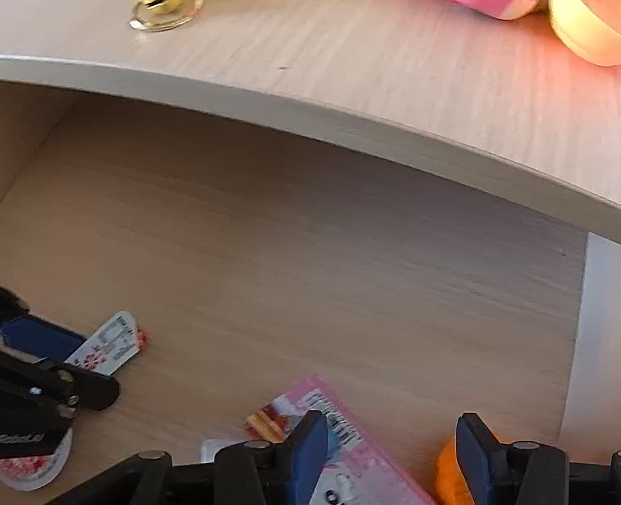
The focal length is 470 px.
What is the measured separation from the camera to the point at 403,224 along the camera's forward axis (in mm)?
271

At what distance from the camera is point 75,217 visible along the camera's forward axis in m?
0.286

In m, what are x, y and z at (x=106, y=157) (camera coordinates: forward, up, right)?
(0.310, 0.068, -0.143)

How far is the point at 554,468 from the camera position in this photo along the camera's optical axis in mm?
73

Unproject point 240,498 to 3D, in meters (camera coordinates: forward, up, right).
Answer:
(0.071, -0.040, -0.013)

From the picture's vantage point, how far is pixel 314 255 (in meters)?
0.265

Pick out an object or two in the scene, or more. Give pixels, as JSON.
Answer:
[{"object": "pink card", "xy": [378, 493]}]

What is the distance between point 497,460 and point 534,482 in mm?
16

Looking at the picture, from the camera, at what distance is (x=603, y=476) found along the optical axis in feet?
0.227

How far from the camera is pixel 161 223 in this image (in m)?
0.282

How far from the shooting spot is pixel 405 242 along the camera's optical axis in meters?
0.265

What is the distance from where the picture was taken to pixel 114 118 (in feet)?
1.082
